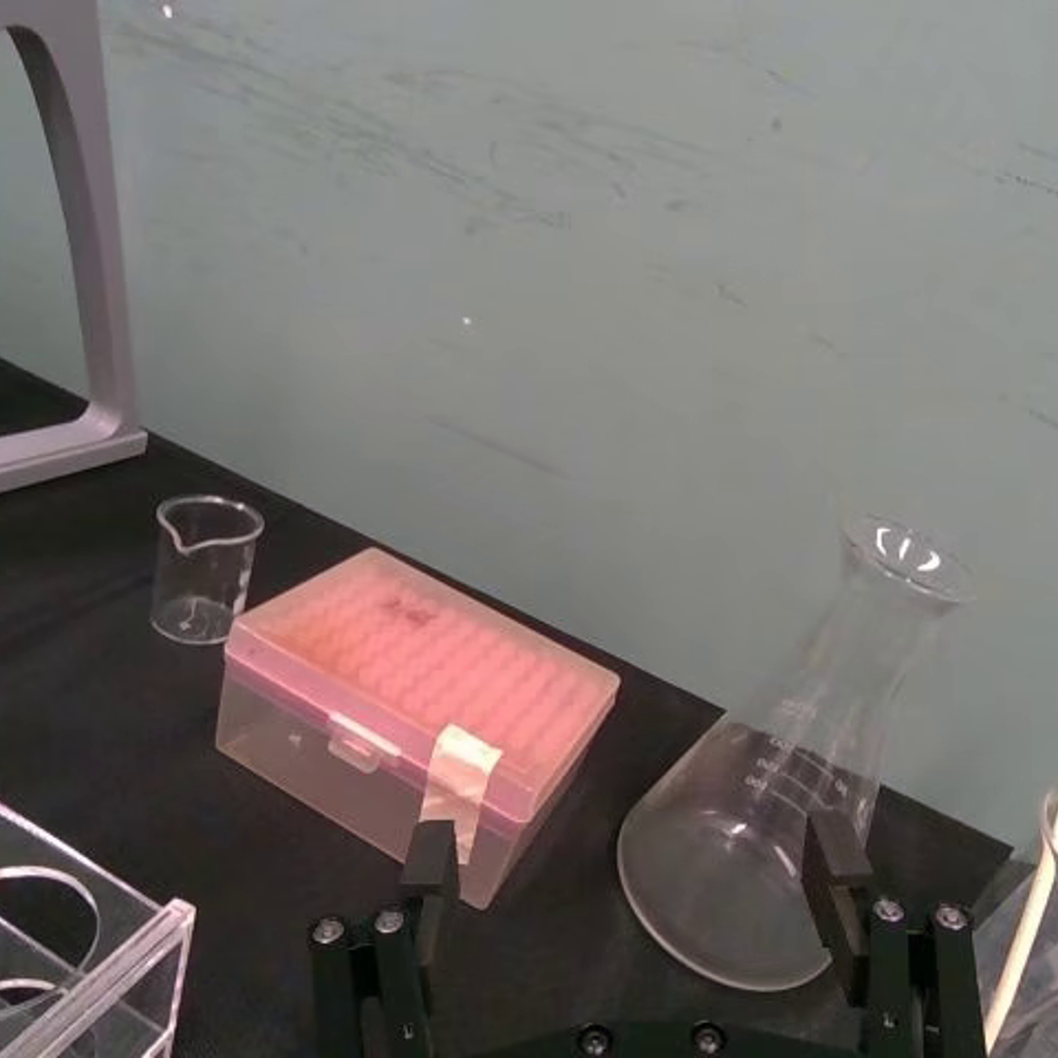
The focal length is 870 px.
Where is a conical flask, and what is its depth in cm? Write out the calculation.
Location: (710, 843)
Endpoints: (696, 971), (867, 519)
Span in pixels = sqrt((867 - 696)**2 + (971 - 519)**2) = 483 px
True span ~ 15.6 cm
Depth = focal length * true span / span in pixels = 870 * 15.6 / 483 = 28.1 cm
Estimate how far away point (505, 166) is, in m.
0.633
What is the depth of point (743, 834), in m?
0.290
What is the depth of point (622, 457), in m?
0.677
